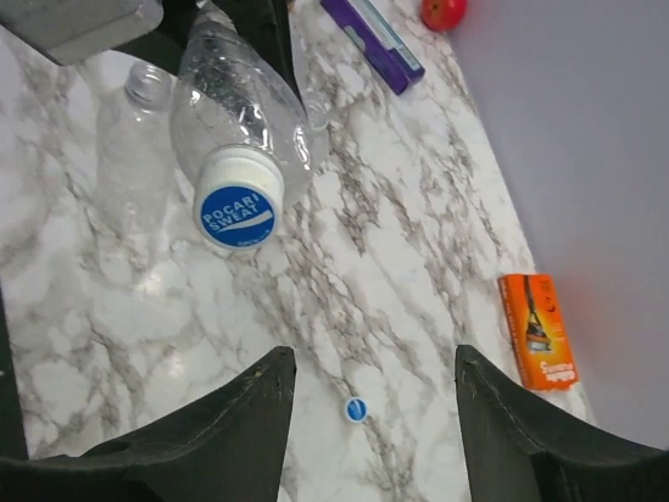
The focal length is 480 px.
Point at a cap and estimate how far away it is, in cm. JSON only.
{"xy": [239, 188], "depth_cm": 15.4}
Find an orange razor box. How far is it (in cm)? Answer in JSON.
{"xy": [540, 341], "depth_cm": 72.5}
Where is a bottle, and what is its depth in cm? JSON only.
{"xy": [239, 124], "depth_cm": 17.6}
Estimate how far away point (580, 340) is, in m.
0.77
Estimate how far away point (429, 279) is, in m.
0.68
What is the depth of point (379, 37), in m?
0.73
